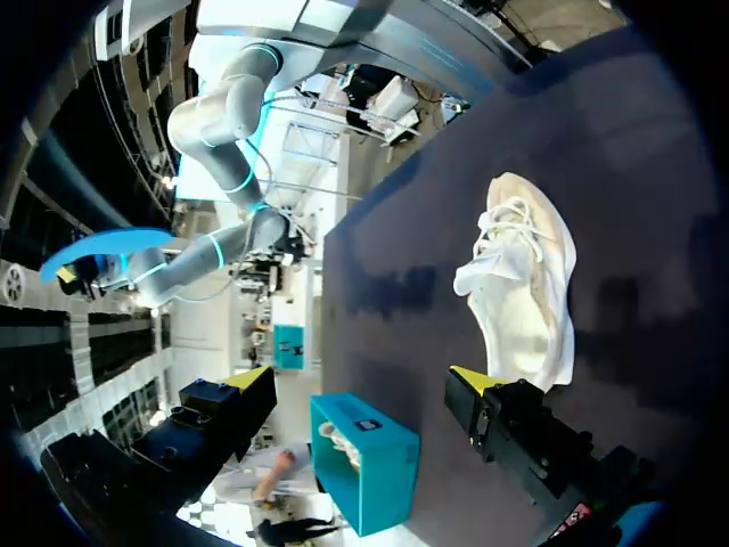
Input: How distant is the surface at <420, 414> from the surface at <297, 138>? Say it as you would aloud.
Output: three hundred forty-nine centimetres
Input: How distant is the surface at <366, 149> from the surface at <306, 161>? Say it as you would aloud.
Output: one hundred fourteen centimetres
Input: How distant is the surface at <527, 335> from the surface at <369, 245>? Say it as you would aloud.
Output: fifty-three centimetres
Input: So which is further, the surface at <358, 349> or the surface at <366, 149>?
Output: the surface at <366, 149>
